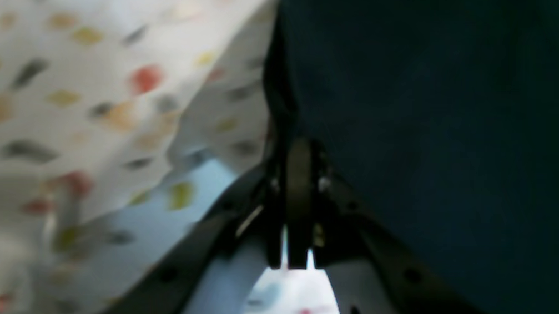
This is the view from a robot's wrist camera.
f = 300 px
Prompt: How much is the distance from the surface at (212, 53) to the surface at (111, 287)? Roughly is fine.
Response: 13cm

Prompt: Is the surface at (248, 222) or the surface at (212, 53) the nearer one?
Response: The surface at (248, 222)

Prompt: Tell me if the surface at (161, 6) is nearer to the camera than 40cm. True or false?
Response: True

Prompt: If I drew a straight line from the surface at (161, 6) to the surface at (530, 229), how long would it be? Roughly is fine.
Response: 23cm

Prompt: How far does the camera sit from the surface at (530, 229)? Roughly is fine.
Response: 16cm

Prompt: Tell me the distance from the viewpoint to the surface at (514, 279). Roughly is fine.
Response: 16cm

